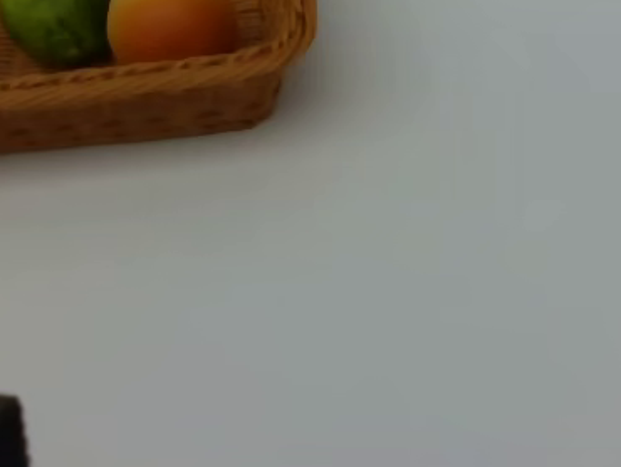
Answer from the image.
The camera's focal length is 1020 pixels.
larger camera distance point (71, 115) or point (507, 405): Point (71, 115)
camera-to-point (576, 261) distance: 477 millimeters
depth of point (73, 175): 540 millimeters
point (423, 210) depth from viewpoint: 505 millimeters
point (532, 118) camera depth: 542 millimeters
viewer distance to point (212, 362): 458 millimeters
